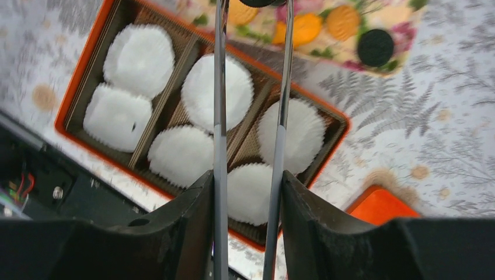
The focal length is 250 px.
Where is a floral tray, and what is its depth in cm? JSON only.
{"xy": [392, 16], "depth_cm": 31.3}
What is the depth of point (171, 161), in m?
0.362
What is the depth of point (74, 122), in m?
0.337
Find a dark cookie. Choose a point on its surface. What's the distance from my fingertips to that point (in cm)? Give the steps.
Where the fingertips would meet: at (248, 174), depth ≈ 14.9 cm
Dark cookie: at (375, 44), depth ≈ 30.9 cm
Ahead = object depth − fingertip depth = 30.9 − 14.9 = 16.0 cm
Right of the fingertips ≈ 15.6 cm
Down from the fingertips ≈ -14.0 cm
Total distance = √(ahead² + right² + down²) = √(16.0² + 15.6² + (-14.0)²) = 26.4 cm
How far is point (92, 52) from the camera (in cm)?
30.7
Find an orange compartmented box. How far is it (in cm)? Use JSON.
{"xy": [122, 13], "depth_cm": 31.3}
